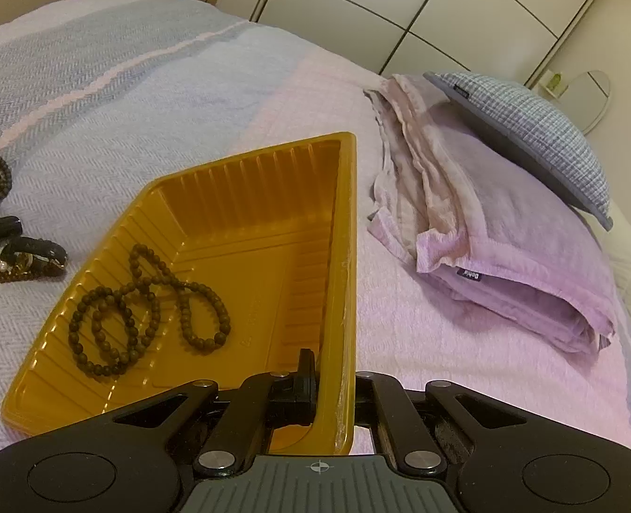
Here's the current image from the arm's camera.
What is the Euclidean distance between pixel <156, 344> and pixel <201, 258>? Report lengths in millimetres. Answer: 80 millimetres
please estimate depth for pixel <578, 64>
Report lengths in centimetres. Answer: 138.2 centimetres
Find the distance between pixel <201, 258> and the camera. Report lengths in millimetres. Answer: 276 millimetres
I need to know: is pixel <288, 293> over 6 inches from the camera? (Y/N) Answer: Y
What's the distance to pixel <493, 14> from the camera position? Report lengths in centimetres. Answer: 152.3 centimetres
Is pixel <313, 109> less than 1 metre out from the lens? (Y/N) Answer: Y
